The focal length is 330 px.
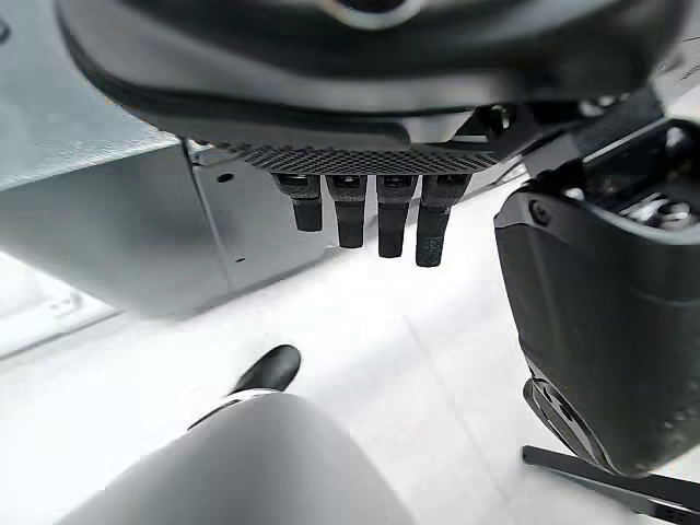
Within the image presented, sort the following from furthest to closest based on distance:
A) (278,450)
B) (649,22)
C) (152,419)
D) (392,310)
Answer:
(392,310) → (152,419) → (278,450) → (649,22)

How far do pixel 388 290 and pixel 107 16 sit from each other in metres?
0.651

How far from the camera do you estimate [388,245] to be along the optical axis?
171 millimetres

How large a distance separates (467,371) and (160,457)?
0.703 m

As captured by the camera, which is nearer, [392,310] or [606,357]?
[606,357]

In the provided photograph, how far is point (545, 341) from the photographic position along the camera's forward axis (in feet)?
0.266

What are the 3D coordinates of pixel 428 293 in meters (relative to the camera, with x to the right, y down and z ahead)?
(0.133, 0.040, 0.743)

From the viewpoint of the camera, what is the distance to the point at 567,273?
0.066 m

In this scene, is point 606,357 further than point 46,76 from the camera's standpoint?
No

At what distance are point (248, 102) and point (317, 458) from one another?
0.182 metres

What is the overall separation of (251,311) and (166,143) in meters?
0.420

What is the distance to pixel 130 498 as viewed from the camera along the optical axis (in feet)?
0.416

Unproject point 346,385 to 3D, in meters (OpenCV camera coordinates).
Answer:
(-0.041, 0.199, 0.601)

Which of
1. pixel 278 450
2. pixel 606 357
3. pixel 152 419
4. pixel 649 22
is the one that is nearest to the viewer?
pixel 649 22

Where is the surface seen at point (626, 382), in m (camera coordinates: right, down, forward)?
(0.051, 0.021, 0.066)

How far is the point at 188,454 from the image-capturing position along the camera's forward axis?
0.510 feet

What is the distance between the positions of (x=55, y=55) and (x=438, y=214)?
21.6cm

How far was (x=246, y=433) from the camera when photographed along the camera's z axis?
0.580 feet

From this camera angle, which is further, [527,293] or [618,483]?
[618,483]

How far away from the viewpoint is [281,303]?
1.933 feet

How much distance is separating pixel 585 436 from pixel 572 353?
0.027 metres

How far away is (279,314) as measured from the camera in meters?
0.585

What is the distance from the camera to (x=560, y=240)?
0.064m
